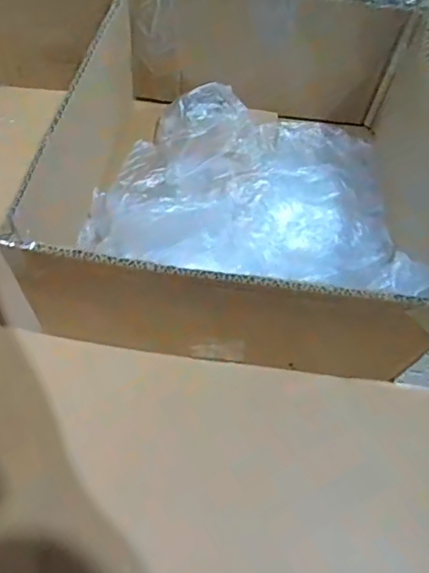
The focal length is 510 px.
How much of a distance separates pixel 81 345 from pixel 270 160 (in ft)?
0.866

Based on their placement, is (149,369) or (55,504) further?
(149,369)

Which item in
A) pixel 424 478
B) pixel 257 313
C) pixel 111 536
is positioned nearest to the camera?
pixel 257 313

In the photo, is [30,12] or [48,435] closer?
[48,435]

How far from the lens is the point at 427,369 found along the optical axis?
0.424 m

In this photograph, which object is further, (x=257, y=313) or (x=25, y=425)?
(x=25, y=425)

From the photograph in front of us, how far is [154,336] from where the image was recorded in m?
0.428

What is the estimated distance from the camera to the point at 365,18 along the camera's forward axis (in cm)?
47.2

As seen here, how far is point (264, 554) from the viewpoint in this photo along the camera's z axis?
17.25 inches

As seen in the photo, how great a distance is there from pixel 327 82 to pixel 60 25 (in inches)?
11.78

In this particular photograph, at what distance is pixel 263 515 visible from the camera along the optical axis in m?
0.444

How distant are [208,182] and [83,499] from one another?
301 mm

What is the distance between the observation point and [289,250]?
1.592 feet

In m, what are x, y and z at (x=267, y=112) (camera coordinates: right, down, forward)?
(0.064, -0.208, 0.584)

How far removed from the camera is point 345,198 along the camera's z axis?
504mm

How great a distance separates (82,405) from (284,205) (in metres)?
0.258

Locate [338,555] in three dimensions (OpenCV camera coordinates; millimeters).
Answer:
(95, 201, 433)

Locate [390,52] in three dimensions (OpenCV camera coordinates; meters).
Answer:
(0.184, -0.244, 0.503)

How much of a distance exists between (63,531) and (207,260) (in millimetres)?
215

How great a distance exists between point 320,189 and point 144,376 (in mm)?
246

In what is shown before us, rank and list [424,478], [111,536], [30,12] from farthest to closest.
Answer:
1. [30,12]
2. [424,478]
3. [111,536]

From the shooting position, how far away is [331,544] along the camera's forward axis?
17.15 inches

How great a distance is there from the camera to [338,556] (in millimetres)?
433
